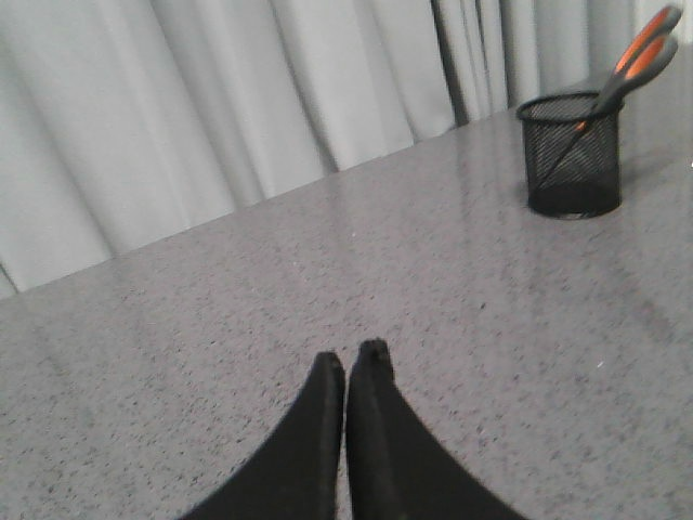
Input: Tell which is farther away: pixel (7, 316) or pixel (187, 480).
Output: pixel (7, 316)
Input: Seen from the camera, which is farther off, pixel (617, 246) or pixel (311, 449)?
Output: pixel (617, 246)
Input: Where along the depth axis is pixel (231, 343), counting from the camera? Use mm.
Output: ~414 mm
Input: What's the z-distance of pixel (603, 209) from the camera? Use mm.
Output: ~471 mm
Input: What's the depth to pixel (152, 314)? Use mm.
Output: ~482 mm
